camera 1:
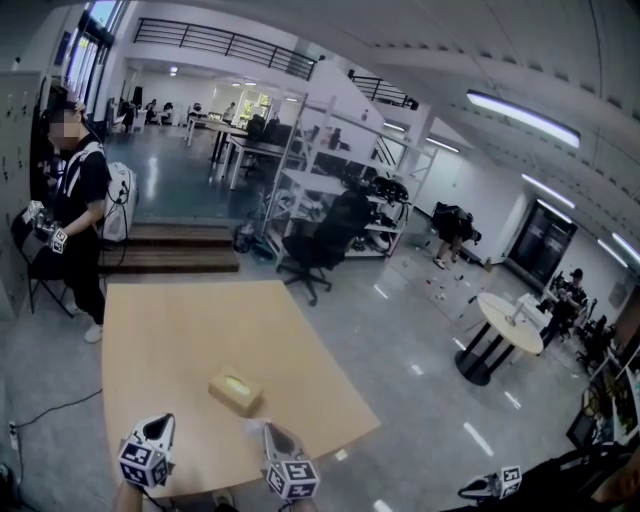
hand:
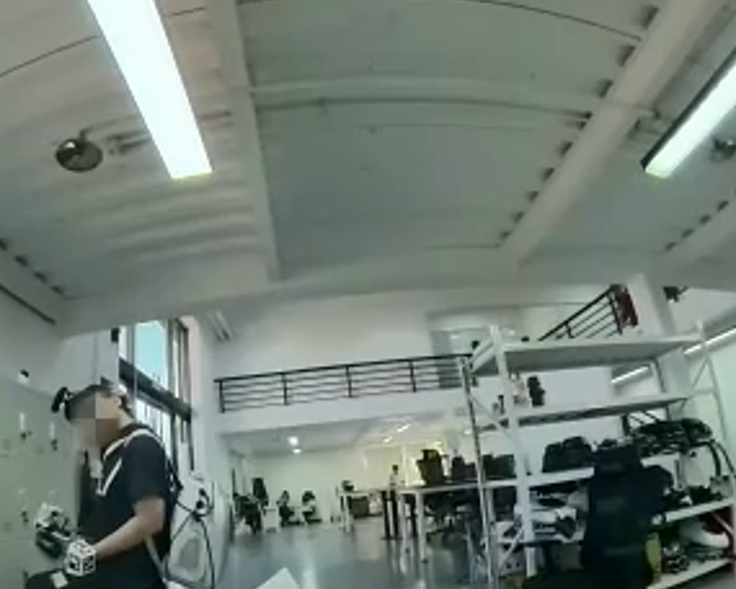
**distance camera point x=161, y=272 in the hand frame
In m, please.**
2.78

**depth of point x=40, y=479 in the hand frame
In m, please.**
1.50

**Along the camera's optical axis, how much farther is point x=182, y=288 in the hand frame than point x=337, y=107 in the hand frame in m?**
0.82

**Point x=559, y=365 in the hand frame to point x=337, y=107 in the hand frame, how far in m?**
2.30

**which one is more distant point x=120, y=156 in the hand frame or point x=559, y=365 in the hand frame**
point x=559, y=365 in the hand frame

